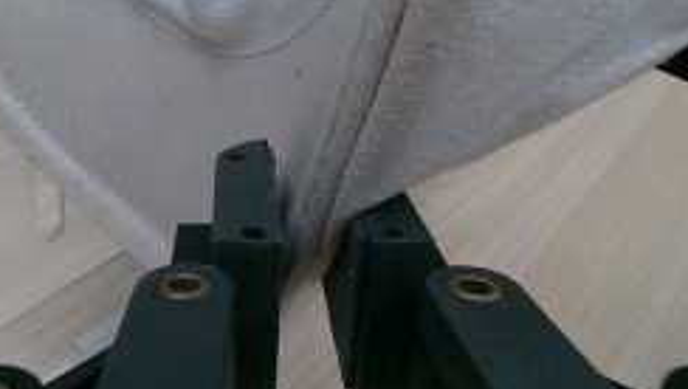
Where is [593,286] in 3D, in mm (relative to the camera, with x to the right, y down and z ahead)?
(103, 38, 273)

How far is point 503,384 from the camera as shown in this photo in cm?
6.0

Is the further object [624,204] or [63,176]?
[624,204]

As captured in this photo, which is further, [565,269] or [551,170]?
[551,170]

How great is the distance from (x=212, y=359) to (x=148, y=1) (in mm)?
122

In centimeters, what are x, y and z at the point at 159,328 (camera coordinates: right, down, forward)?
(-2.0, 1.5, 6.6)

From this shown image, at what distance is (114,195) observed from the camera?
6.25 inches

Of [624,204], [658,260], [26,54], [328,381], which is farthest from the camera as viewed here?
[624,204]

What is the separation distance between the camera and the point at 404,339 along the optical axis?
0.279 ft

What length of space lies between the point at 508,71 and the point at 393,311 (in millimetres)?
34

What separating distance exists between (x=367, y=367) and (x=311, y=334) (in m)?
0.142

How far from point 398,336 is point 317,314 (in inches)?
5.90

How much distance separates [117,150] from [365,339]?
10.4 centimetres

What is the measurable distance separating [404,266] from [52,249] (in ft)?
0.567

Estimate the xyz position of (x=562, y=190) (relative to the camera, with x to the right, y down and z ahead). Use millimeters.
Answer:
(105, -2, 316)

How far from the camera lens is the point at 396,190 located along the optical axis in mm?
92

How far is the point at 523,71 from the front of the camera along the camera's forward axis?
82mm

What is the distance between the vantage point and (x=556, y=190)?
1.036 feet

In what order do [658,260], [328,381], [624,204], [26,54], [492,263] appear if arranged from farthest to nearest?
[624,204], [658,260], [492,263], [328,381], [26,54]

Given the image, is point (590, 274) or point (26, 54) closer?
point (26, 54)

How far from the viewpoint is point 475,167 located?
0.317 meters

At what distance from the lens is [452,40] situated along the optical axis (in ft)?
0.245

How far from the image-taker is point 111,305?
212mm
